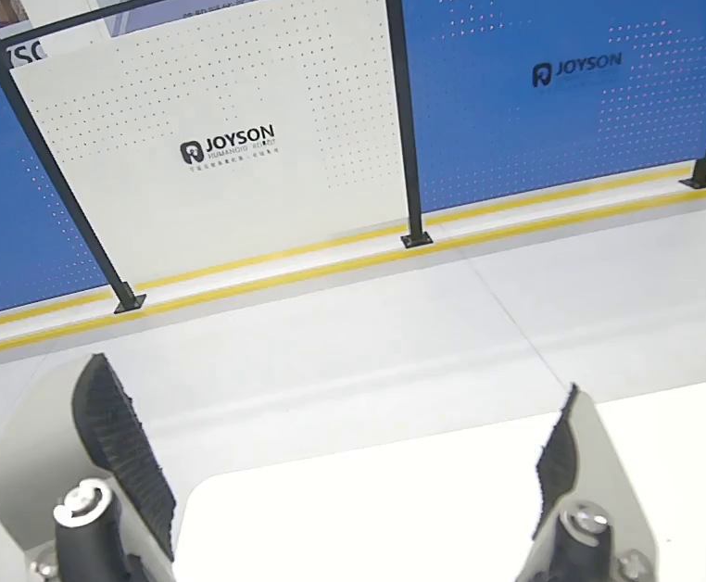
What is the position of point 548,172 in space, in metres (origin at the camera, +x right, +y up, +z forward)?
(0.915, 0.550, 2.182)

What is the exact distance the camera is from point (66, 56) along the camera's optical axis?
5.715 feet

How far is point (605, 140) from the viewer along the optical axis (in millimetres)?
2138

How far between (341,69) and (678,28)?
1.419 meters

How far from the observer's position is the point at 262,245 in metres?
2.201

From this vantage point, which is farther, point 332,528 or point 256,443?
point 256,443

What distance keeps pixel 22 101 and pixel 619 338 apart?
2.342 meters

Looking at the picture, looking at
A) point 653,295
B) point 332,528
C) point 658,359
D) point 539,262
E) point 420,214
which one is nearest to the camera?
point 332,528

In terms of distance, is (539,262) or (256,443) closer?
(256,443)

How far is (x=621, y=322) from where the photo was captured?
148.6 cm

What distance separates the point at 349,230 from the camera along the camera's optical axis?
2215 mm

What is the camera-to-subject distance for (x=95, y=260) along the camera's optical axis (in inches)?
83.88

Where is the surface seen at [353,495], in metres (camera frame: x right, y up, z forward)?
(0.000, -0.197, 0.405)

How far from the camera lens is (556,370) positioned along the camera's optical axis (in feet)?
4.442

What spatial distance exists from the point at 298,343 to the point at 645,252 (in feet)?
4.702

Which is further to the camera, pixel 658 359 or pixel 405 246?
pixel 405 246

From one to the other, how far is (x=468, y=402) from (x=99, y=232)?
1788 millimetres

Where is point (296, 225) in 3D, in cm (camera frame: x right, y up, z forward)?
(-26.4, 30.1, 217.6)

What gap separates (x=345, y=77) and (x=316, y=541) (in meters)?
1.859

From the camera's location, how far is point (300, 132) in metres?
1.978

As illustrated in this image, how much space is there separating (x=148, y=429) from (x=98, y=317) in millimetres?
931

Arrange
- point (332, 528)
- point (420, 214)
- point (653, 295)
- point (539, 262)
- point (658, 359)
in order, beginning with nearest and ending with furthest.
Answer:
point (332, 528) → point (658, 359) → point (653, 295) → point (539, 262) → point (420, 214)

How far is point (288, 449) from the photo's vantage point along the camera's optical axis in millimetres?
1295
